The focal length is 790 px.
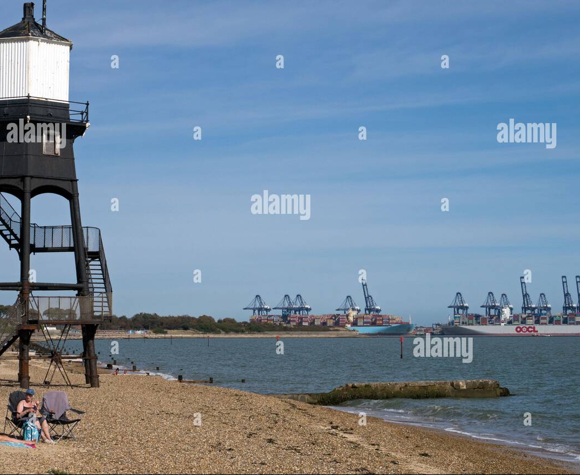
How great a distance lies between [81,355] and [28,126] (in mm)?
9210

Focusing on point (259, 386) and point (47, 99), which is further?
point (259, 386)

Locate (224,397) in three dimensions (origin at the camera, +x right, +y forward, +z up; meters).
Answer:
(-2.83, 34.31, -6.97)

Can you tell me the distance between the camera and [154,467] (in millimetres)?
15125

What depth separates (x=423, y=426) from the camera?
32446mm

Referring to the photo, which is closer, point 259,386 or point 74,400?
point 74,400

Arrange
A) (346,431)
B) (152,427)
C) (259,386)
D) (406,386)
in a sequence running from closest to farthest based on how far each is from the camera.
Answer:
(152,427), (346,431), (406,386), (259,386)

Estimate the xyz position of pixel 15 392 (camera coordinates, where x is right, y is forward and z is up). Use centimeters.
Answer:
(-654, 1877, -369)

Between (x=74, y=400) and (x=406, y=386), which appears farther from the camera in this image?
(x=406, y=386)

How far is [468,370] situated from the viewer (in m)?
78.5

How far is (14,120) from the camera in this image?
29857 mm

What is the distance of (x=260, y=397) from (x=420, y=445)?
13.9 metres

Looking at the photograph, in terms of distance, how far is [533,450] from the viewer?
2675 cm

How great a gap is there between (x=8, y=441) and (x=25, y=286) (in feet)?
46.8

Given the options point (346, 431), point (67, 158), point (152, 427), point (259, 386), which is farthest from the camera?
point (259, 386)

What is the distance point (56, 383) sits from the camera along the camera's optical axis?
3503cm

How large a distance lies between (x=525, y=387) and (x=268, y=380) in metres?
18.8

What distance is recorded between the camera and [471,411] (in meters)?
38.5

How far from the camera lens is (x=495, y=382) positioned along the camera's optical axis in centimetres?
4757

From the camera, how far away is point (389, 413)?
37850 mm
